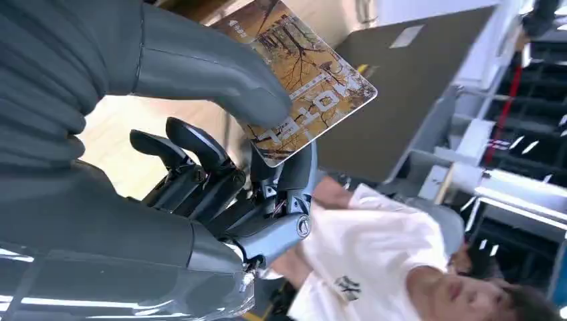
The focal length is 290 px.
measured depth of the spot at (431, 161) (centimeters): 272.1
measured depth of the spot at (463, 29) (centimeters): 40.3
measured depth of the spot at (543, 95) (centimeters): 467.3
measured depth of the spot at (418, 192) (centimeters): 263.8
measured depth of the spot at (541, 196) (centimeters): 435.4
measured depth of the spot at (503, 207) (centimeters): 457.9
